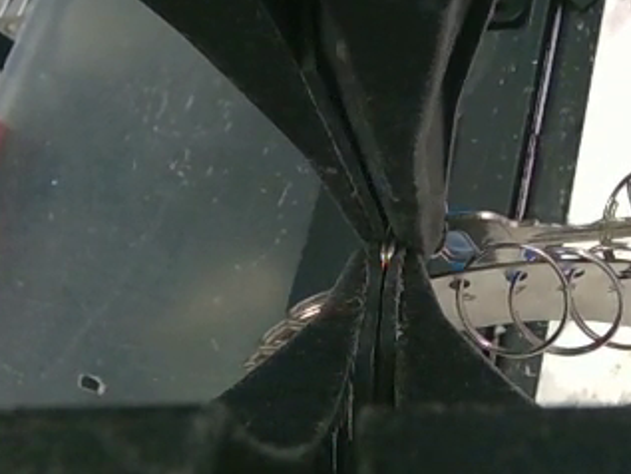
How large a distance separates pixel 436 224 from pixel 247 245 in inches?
14.14

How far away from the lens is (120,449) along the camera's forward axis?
0.117 feet

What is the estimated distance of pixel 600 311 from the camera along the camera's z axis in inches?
6.26

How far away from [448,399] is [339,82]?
0.045 meters

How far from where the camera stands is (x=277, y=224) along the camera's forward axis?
48.7 cm

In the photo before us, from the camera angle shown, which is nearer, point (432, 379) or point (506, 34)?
point (432, 379)

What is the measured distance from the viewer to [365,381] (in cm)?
8.9

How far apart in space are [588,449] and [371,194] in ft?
0.320

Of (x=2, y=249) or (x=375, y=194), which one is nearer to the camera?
(x=375, y=194)

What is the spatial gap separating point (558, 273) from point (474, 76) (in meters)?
0.315

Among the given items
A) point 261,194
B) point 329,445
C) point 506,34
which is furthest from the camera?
point 261,194

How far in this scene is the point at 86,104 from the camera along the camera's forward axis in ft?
2.096

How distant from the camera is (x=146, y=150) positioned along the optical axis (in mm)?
579

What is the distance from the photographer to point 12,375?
57.0 cm

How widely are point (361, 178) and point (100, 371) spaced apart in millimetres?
436

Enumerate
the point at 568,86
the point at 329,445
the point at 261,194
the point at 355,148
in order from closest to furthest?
1. the point at 329,445
2. the point at 355,148
3. the point at 568,86
4. the point at 261,194

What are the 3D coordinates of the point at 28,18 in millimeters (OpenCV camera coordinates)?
(-261, -200, 737)

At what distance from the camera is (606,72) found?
400 millimetres

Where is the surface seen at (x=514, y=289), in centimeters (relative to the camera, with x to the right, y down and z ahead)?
(4.1, 1.1, 15.8)

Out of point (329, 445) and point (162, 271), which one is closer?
point (329, 445)

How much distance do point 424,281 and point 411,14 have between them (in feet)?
0.171

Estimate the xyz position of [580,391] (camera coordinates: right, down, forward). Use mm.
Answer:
(122, 71, 355)

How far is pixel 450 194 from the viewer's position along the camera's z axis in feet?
1.415
